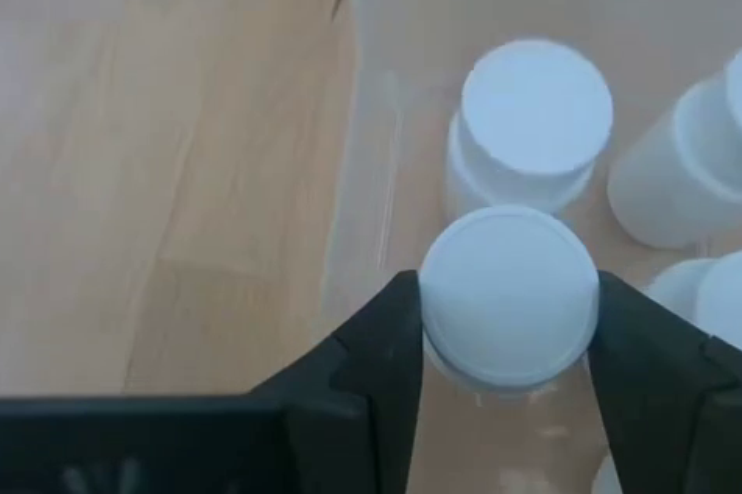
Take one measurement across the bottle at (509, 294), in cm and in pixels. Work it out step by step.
Actual size ≈ 3.6 cm
Endpoints: (501, 205), (519, 390)
Apparent size = sqrt((519 - 501)^2 + (390 - 205)^2) = 186 px
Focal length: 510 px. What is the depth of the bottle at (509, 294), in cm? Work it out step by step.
Depth = focal length * actual size / apparent size = 510 * 3.6 / 186 = 9.9 cm
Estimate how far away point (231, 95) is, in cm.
19.1
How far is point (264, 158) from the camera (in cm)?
18.4
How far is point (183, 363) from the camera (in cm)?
16.2
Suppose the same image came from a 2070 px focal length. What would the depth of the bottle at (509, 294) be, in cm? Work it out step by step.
Depth = focal length * actual size / apparent size = 2070 * 3.6 / 186 = 40.1 cm
